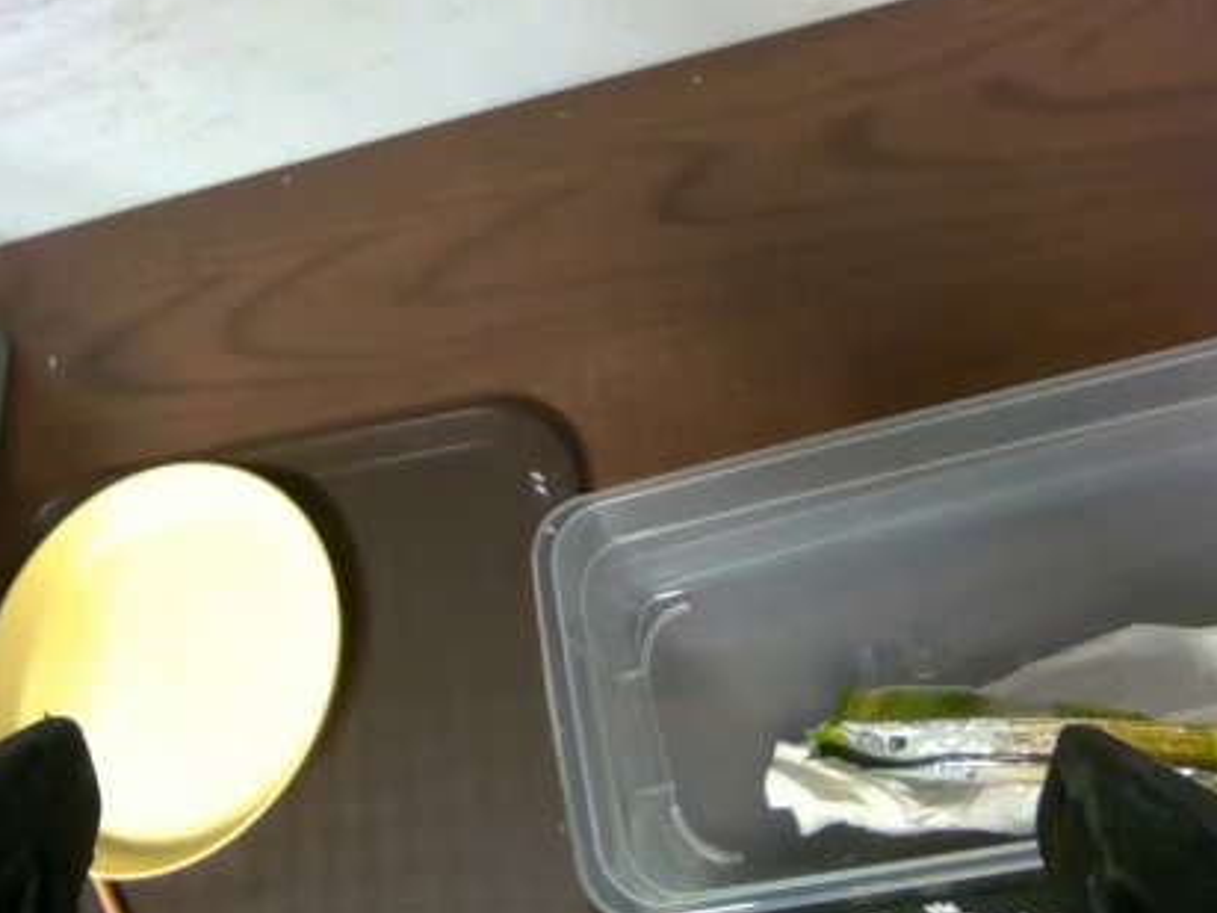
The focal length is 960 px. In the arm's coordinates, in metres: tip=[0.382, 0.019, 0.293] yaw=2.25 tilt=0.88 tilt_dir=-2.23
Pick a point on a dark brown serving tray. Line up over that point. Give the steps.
Dark brown serving tray: pixel (397, 884)
Where the gripper would land: (763, 866)
Error right in the image ≈ -0.147 m
Error up in the image ≈ -0.009 m
Image right, in the arm's axes = (cos(yaw), sin(yaw)) = (cos(2.25), sin(2.25)) = (-0.628, 0.778)
Image up, in the arm's axes = (-sin(yaw), cos(yaw)) = (-0.778, -0.628)
Move = error right × image right + error up × image up = -0.147 × (-0.628, 0.778) + (-0.009) × (-0.778, -0.628) = (0.099, -0.109) m
Goal = tip + move = (0.382, 0.019) + (0.099, -0.109) = (0.481, -0.090) m
Length of the move = √(0.099² + (-0.109)²) = 0.147 m
Already lined up (within 0.02 m)? 0.147 ≥ 0.02, so no
